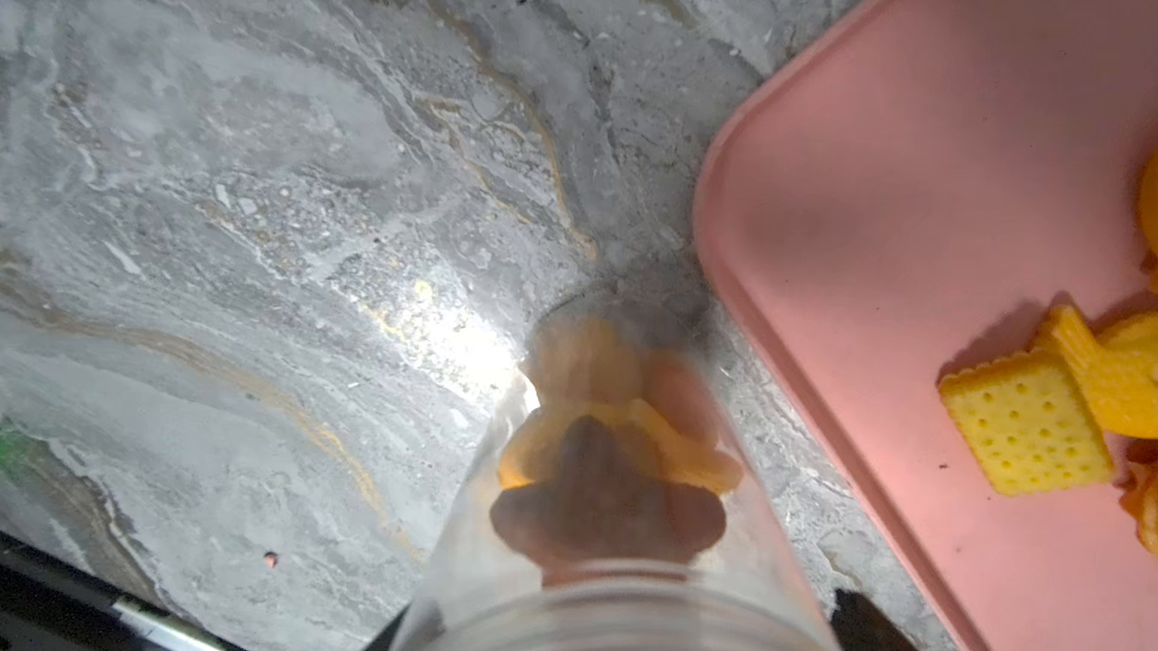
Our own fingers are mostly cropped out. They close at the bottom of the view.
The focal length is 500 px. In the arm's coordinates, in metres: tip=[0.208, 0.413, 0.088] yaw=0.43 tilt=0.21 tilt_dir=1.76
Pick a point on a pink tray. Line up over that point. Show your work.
Pink tray: pixel (916, 185)
Spot straight below the gripper: (634, 437)
Gap right in the image ~ 0.082 m
Gap up in the image ~ 0.077 m
Image right, in the arm's axes = (cos(yaw), sin(yaw)) = (cos(0.43), sin(0.43)) = (0.909, 0.417)
Image up, in the arm's axes = (-sin(yaw), cos(yaw)) = (-0.417, 0.909)
Move = gap right * image right + gap up * image up = 0.082 * (0.909, 0.417) + 0.077 * (-0.417, 0.909) = (0.042, 0.104) m
New position = tip + move = (0.208, 0.413) + (0.042, 0.104) = (0.250, 0.517) m
Distance to move = sqrt(0.042**2 + 0.104**2) = 0.112 m
Lined up before moving (within 0.02 m)? 0.112 >= 0.02, so no
